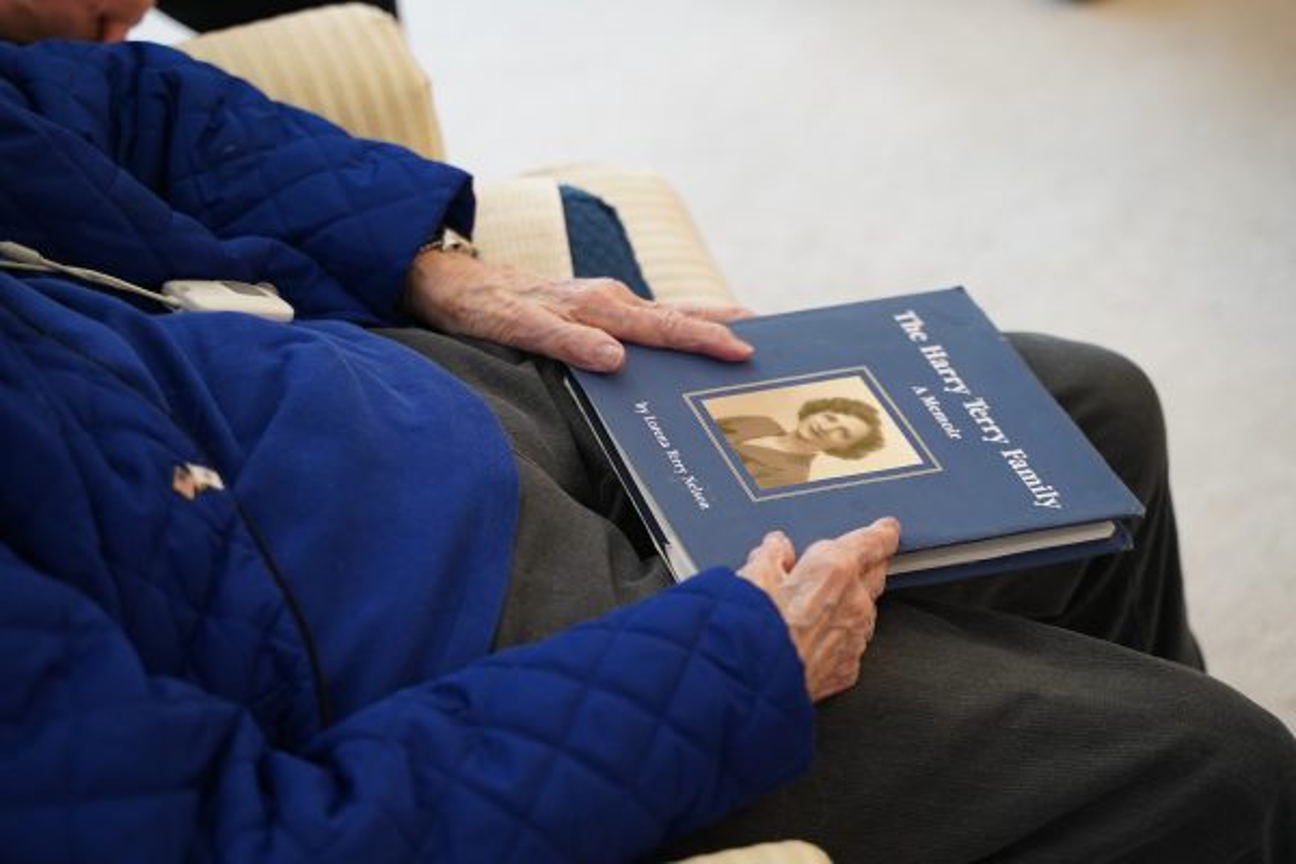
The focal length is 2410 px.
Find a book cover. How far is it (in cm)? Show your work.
Location: (860, 443)
Endpoints: (588, 417), (1137, 500)
Size in pixels = √((1137 − 588)² + (500 − 417)²) = 555 px
Real size ≈ 28.0 cm
Depth = focal length × real size / size in pixels = 2410 × 28.0 / 555 = 121.6 cm
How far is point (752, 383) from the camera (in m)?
1.263
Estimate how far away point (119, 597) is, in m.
1.058
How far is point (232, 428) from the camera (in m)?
1.168
